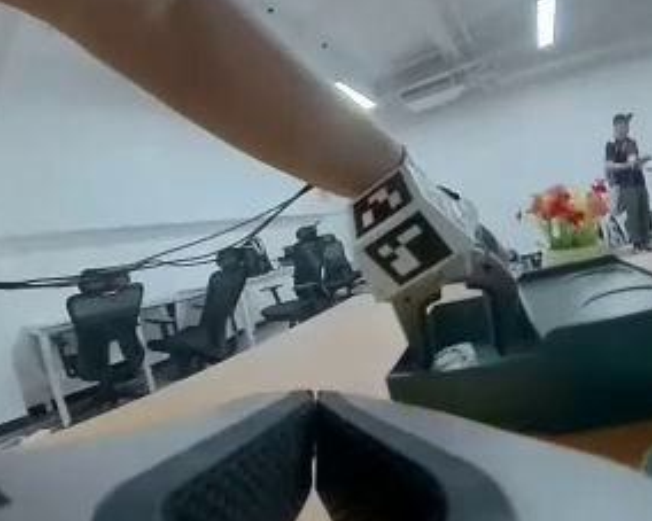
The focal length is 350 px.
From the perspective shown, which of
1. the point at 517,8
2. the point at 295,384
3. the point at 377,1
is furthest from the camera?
the point at 517,8

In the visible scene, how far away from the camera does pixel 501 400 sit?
0.794ft

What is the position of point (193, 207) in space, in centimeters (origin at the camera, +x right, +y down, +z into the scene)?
(-154.5, -60.4, 386.1)

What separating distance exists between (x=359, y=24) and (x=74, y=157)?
3.74 meters

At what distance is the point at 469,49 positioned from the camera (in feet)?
14.67

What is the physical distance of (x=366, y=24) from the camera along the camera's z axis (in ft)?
12.94

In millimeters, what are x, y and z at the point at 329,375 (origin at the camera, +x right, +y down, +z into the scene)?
(5, 145, 431)

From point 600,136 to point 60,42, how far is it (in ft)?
22.37

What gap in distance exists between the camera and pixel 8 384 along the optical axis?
2053 millimetres

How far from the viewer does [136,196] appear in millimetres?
3262

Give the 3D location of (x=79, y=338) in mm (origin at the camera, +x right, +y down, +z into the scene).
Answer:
(-1581, 531, 1944)

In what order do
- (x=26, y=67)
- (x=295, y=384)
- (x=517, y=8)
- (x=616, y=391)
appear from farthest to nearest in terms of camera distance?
(x=517, y=8)
(x=26, y=67)
(x=295, y=384)
(x=616, y=391)

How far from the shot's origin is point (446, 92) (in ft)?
16.34

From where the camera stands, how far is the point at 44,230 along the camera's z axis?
97.77 inches

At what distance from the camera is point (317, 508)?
0.690 ft

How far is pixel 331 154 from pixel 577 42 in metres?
6.15

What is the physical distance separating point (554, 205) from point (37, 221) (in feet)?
11.24

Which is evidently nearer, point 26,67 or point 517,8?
point 26,67

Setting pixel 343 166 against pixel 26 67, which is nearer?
pixel 343 166

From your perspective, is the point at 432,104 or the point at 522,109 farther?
the point at 432,104

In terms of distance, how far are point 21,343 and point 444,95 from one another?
20.117 ft

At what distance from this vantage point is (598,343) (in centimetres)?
20.7

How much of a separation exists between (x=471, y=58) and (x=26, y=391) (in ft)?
21.59
